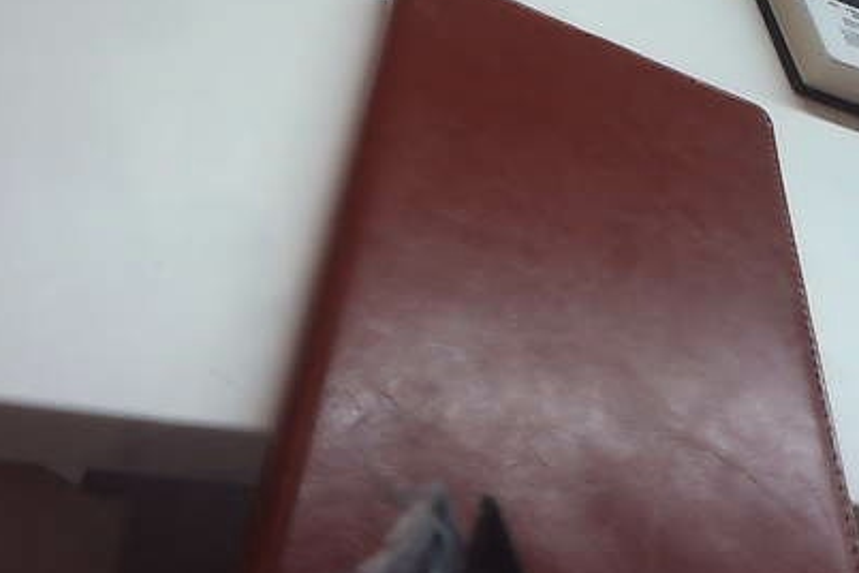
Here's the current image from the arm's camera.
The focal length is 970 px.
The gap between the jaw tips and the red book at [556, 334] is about 5.9 in.
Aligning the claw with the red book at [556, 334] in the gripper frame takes 0.4 in to the right and 3.2 in down.
